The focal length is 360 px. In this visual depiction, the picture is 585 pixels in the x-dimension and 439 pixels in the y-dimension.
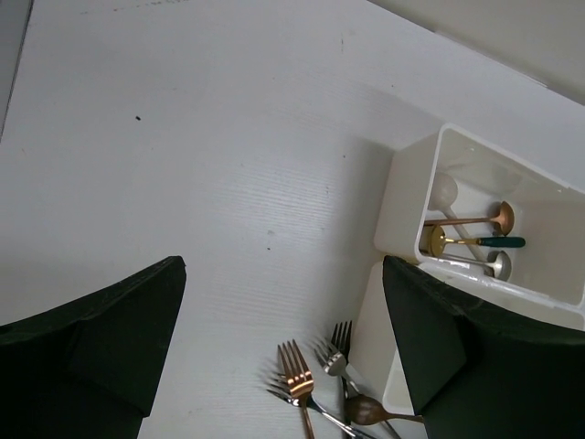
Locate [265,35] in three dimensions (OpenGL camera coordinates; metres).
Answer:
(-0.032, 0.201, -0.378)

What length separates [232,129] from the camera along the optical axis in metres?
0.365

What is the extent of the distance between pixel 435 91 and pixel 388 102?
0.078 meters

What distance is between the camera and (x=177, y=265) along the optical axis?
142 millimetres

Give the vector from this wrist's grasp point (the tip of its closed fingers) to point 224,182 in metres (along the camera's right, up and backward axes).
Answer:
(-0.066, 0.059, -0.212)

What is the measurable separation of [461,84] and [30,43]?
0.484 meters

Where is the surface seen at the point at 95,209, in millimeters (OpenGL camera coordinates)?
(-179, 13, -319)

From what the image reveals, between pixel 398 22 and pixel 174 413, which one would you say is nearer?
pixel 174 413

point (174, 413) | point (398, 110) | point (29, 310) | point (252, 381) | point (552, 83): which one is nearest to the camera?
point (29, 310)

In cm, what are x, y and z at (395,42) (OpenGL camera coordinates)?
(12.4, 22.5, -43.8)

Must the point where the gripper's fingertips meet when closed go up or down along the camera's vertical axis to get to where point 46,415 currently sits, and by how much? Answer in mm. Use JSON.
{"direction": "down", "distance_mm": 21}

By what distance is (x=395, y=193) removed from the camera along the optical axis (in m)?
0.396

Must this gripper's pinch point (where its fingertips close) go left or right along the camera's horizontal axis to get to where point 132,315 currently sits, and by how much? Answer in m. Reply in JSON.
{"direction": "left", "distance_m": 0.041}

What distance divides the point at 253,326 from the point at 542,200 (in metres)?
0.414

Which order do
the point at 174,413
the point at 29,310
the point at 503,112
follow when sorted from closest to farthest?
the point at 29,310
the point at 174,413
the point at 503,112

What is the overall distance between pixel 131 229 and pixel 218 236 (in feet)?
0.264

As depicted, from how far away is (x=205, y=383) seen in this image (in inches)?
13.87

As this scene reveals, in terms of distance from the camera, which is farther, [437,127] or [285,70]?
[437,127]

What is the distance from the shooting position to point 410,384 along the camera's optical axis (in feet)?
0.374

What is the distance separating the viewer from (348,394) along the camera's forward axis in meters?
0.405

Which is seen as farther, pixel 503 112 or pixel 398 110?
pixel 503 112

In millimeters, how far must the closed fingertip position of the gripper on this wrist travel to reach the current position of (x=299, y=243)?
241

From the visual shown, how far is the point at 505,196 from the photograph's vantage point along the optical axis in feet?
1.617

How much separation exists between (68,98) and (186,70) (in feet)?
0.353

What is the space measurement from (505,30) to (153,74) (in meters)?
0.426

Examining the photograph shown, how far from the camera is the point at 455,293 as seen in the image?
0.099m

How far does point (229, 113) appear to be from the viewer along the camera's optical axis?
0.364 meters
